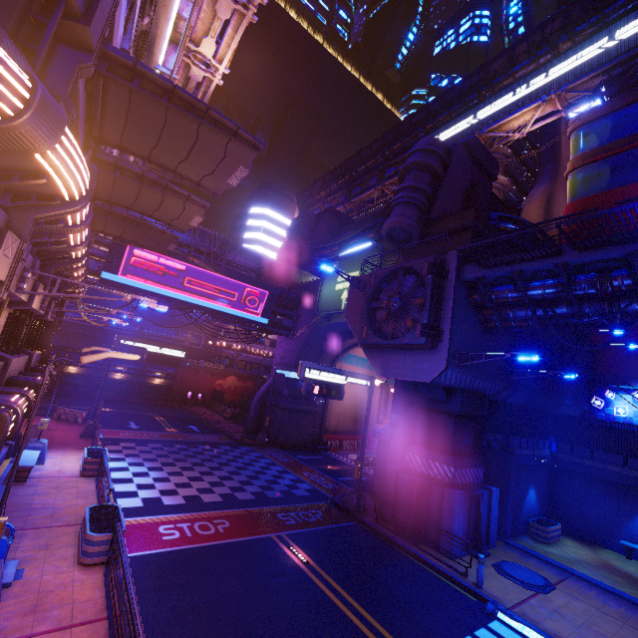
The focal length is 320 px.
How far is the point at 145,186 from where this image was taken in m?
12.1

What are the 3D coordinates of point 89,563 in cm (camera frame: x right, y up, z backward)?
(-663, -706, -920)

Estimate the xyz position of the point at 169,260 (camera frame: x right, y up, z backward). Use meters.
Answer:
(-12.07, 4.72, -25.83)

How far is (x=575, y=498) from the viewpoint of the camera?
769 inches

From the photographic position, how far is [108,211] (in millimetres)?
15555

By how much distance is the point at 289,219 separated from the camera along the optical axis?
205 feet

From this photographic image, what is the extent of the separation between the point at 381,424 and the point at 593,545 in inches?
2225

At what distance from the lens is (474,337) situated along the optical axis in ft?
50.3

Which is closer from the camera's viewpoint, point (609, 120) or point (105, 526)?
point (105, 526)

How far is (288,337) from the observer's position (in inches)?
1379

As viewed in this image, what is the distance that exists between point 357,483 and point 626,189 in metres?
33.0

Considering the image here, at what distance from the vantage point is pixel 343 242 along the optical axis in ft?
105

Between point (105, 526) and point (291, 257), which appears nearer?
point (105, 526)

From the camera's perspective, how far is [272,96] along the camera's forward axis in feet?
251

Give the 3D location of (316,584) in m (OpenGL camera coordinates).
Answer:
(-0.08, -8.82, -10.59)

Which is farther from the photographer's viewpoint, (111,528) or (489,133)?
(489,133)

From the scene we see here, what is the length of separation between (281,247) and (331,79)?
206 ft

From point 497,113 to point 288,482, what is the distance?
45099mm

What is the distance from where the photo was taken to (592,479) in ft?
62.8

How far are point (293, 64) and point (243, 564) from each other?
3449 inches

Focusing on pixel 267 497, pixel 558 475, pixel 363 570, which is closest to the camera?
pixel 363 570

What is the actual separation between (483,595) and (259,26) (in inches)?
3524

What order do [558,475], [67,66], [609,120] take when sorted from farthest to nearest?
[609,120] → [558,475] → [67,66]
